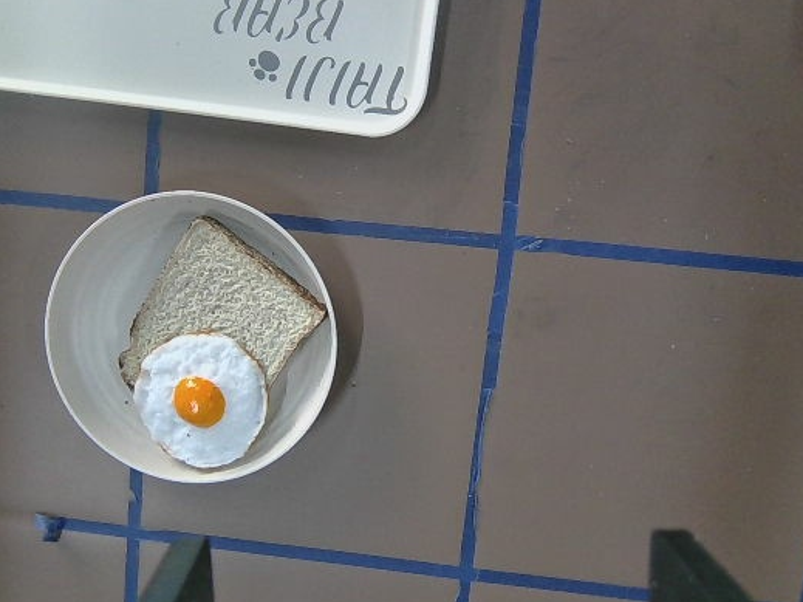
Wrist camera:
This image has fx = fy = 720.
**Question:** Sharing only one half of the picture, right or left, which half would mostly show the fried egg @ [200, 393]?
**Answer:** Left.

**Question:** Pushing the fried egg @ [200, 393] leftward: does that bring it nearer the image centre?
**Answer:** No.

